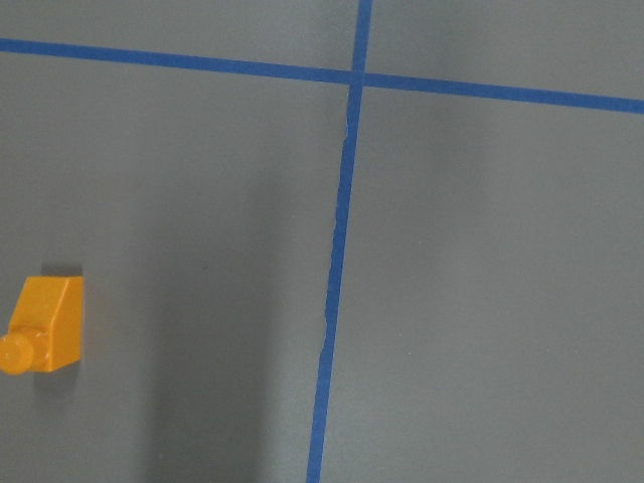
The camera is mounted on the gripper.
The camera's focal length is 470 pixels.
| the spot at pixel (553, 200) distance to camera | 35 cm. |
| estimated 3D distance, the spot at pixel (553, 200) to the spot at pixel (330, 362) | 21 cm. |
| depth to the spot at pixel (621, 425) | 35 cm. |
| the spot at pixel (117, 306) depth from viewpoint | 35 cm. |
| depth reading for the spot at pixel (330, 362) | 35 cm. |
